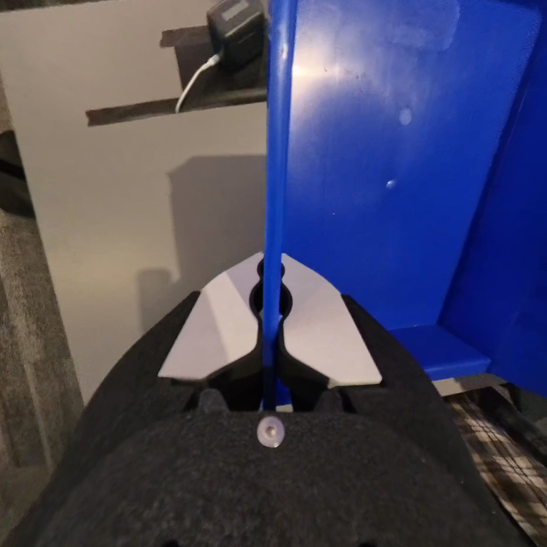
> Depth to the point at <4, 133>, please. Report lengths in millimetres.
960mm.
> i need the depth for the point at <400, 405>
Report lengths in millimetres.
58mm.
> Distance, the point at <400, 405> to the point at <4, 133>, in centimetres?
159.2cm.
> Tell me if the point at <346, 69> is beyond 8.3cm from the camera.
Yes.
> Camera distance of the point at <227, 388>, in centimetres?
6.8cm.
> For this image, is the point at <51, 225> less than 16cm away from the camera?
No.
